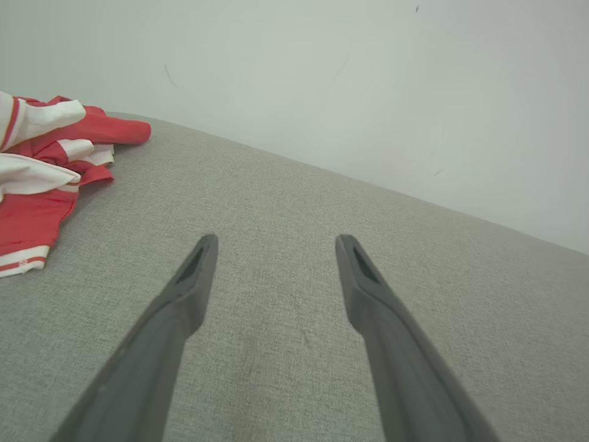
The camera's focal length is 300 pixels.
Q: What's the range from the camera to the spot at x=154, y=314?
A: ~6.9 cm.
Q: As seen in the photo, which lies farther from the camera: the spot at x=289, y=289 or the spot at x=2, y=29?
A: The spot at x=2, y=29.
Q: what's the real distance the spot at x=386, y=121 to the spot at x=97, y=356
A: ~55.8 cm.
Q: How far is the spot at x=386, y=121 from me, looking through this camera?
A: ~56.9 cm.
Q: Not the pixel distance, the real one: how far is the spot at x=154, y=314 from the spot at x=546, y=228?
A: ~84.7 cm.
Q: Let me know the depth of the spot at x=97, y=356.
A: ~16.9 cm.
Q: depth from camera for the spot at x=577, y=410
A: ~24.2 cm.
